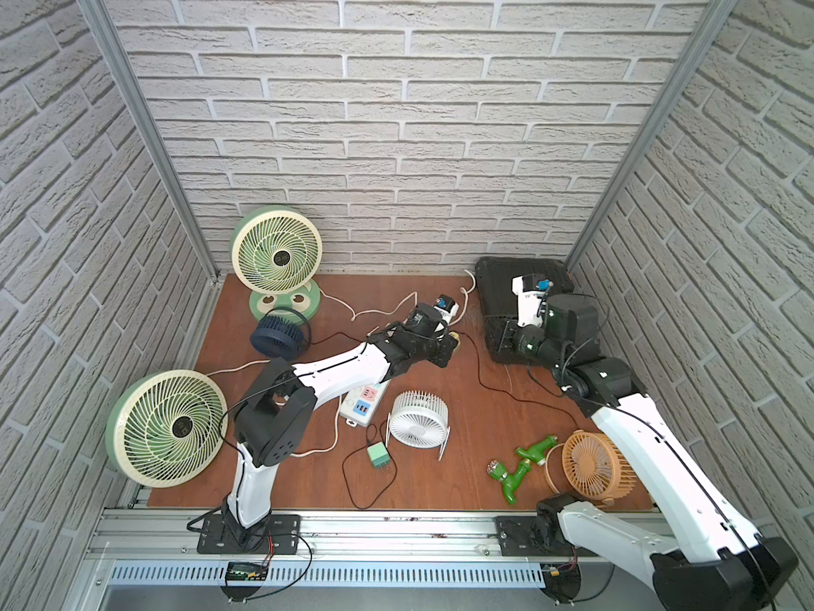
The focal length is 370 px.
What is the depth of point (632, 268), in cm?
94.7
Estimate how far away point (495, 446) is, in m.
0.879
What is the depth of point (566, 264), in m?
1.197
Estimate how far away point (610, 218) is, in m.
1.046
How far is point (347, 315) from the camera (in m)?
1.096
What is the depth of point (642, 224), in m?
0.916
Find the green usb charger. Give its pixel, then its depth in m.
(378, 450), 0.850 m
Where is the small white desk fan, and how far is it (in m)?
(419, 418), 0.787 m
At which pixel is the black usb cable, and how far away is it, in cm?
(367, 447), 84.9 cm
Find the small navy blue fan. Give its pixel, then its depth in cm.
(273, 337), 92.0 cm
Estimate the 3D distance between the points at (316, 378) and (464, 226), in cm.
78.0
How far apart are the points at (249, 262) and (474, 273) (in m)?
0.696
